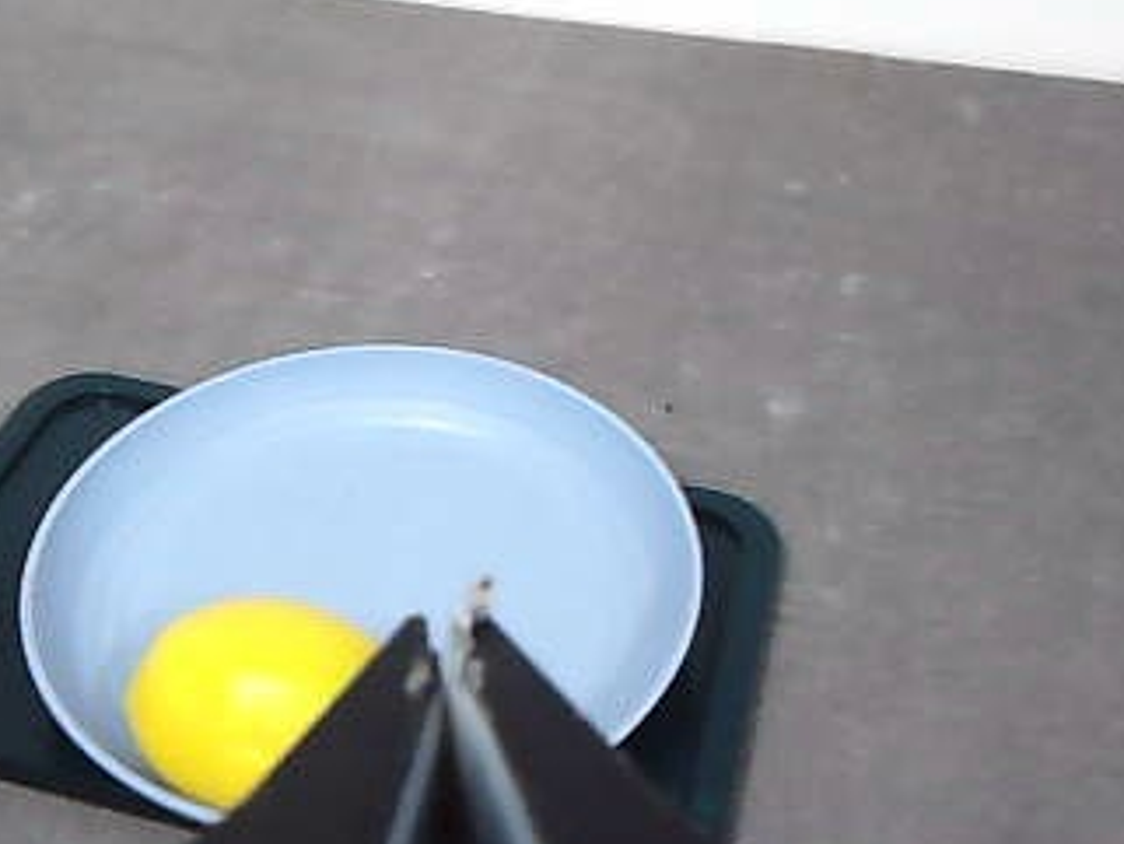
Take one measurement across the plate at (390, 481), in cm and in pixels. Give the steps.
Physical size ≈ 19.7 cm
Edge pixels: (23, 629), (683, 504)
Apparent size = √((683 - 23)² + (629 - 504)²) = 672 px
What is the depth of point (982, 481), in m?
0.538
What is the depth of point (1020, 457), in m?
0.547
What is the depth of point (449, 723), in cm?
11.0
